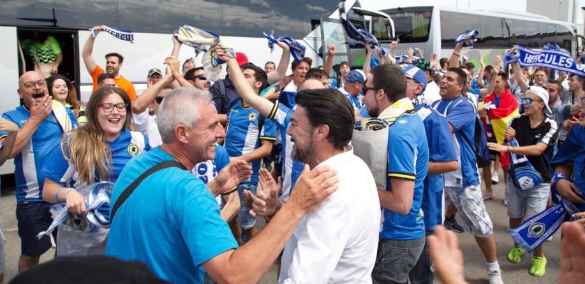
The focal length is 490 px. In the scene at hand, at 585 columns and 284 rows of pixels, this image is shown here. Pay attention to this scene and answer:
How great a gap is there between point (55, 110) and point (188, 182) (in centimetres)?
285

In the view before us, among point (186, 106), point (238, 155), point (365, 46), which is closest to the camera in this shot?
point (186, 106)

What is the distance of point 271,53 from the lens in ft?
37.4

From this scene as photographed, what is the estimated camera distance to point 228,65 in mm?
3746

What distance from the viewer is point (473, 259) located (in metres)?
5.31

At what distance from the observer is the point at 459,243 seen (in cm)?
580

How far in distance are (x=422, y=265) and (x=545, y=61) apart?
4434 mm

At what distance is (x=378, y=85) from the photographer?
10.7ft

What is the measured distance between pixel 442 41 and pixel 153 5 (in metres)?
12.5

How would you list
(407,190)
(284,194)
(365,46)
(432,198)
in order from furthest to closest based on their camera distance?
(365,46), (284,194), (432,198), (407,190)

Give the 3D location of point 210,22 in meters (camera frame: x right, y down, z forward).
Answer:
(-1.73, -2.54, 10.40)

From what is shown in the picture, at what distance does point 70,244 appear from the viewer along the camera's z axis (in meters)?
3.10

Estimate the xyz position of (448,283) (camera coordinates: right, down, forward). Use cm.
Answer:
(36, 33, 113)

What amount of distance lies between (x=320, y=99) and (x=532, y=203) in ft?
12.5

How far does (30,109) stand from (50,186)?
1.42 metres

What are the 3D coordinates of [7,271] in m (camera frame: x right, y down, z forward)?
(-2.79, 1.27, 4.78)

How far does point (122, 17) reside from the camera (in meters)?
9.22

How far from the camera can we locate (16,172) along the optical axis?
4042mm

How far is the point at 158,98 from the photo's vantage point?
577 centimetres

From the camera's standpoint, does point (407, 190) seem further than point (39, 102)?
No

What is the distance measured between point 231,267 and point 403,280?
5.15ft

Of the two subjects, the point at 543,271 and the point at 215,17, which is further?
the point at 215,17
